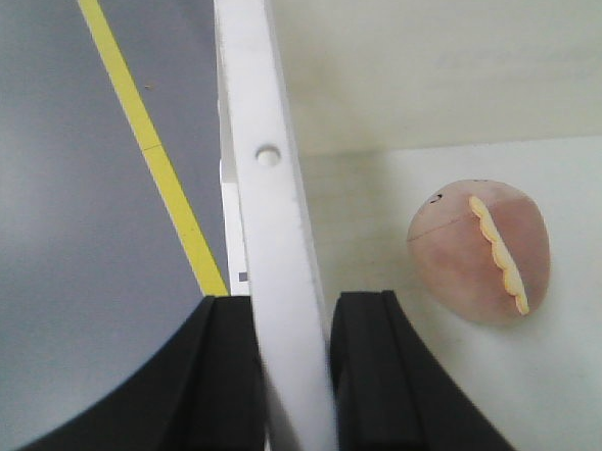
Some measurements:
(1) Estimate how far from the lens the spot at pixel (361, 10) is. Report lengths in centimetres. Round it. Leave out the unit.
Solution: 26
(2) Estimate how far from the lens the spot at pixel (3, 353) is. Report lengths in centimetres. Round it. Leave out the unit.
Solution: 104
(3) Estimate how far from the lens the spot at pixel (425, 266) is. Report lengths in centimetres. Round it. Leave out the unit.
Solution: 31
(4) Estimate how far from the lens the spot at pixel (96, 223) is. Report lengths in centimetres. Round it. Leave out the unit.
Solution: 115
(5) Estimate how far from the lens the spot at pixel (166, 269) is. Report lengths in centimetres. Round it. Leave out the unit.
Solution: 113
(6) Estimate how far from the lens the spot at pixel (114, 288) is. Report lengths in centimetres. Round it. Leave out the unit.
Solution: 110
